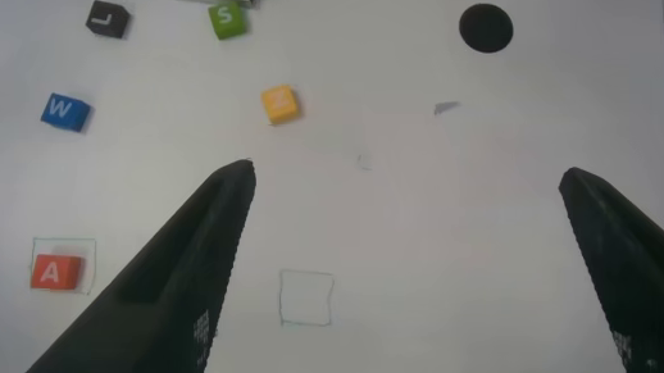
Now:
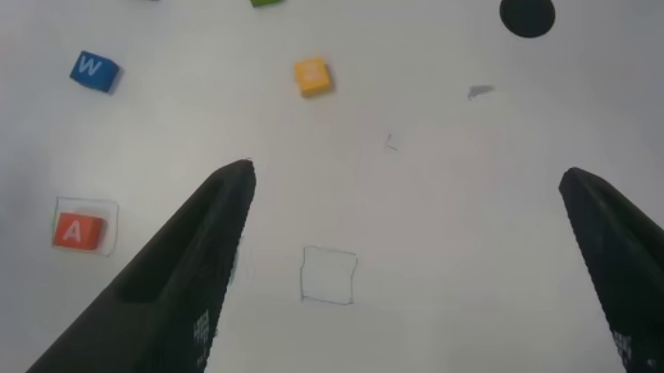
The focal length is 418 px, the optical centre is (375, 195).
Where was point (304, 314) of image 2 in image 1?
[285, 338]
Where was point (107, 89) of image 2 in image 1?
[79, 128]
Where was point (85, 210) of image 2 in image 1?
[62, 250]
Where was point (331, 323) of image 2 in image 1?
[312, 345]
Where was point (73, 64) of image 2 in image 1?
[44, 107]
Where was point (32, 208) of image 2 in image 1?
[8, 251]
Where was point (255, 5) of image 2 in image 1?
[221, 38]
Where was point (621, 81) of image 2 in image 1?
[580, 88]
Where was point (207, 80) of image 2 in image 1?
[177, 113]
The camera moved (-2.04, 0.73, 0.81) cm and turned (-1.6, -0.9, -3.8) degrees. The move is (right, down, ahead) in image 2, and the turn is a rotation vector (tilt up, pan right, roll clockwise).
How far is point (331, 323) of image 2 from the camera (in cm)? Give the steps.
Same point in image 1: (312, 345)
Lens distortion: small
With the camera's turn undone = (312, 345) rotated by (1.6, 0.9, 3.8) degrees = (310, 327)
Shift in x = 310 - 331 = -21 px
Pixels from centre = 310 - 375 = -65 px
Depth = (focal length · move right - pixels from centre · move ahead) / shift = (418 · (-2.04) - (-65) · 0.81) / (-21) = (-852.72 - (-52.65)) / (-21) = -800.07 / (-21) = 38.1 cm
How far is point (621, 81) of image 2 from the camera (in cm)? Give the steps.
Same point in image 1: (580, 88)
Lens distortion: small
With the camera's turn undone = (580, 88) rotated by (1.6, 0.9, 3.8) degrees = (597, 89)
Shift in x = 597 - 621 = -24 px
Pixels from centre = 597 - 375 = 222 px
Depth = (focal length · move right - pixels from centre · move ahead) / shift = (418 · (-2.04) - 222 · 0.81) / (-24) = (-852.72 - 179.82) / (-24) = -1032.54 / (-24) = 43.0 cm
